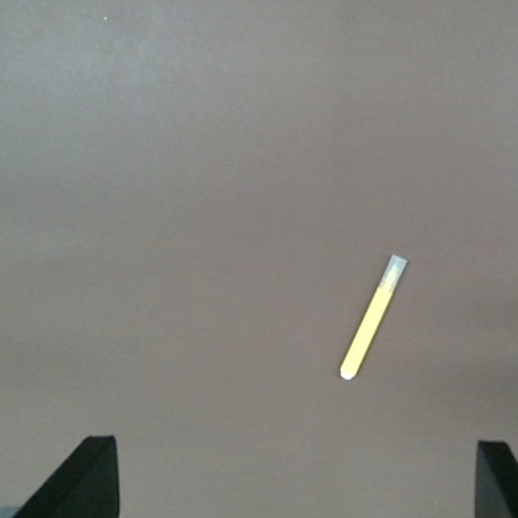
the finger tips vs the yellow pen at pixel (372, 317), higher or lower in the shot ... Lower
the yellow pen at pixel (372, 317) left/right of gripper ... Right
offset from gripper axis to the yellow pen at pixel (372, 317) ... Right by 1.7 in, down by 2.9 in
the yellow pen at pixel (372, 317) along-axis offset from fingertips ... 16.8 in
